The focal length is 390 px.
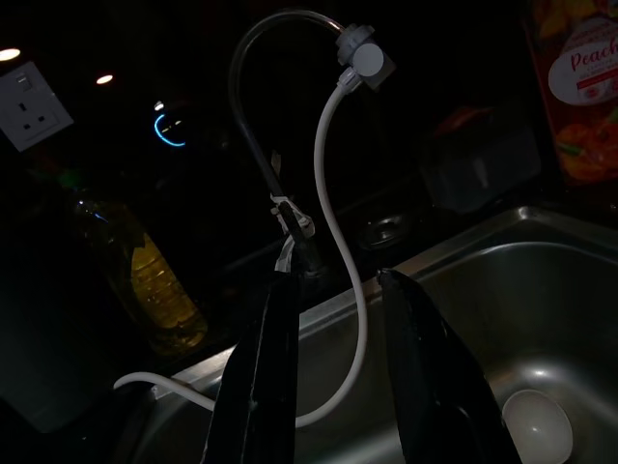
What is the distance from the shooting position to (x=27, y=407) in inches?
17.16

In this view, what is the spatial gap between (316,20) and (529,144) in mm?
285

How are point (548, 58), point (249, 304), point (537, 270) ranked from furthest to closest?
point (249, 304)
point (537, 270)
point (548, 58)

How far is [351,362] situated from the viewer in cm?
46.3

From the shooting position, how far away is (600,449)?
1.234 feet

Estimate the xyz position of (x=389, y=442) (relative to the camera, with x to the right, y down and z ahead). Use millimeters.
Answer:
(96, 253, 454)

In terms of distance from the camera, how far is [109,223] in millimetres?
446

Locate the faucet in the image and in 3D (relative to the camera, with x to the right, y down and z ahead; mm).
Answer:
(253, 147), at (-62, -90, 450)

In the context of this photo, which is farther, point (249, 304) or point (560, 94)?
point (249, 304)

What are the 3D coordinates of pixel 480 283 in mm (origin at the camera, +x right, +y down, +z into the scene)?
(197, 66, 443)

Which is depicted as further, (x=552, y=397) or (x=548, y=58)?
(x=552, y=397)

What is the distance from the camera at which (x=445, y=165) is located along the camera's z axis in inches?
18.11

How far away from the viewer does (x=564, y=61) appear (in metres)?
0.35

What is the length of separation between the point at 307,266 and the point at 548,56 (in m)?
0.33

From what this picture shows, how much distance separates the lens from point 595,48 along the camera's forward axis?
0.34m

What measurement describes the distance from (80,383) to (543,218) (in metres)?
0.55

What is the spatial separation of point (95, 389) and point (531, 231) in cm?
52.7

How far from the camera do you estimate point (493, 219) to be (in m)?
0.45
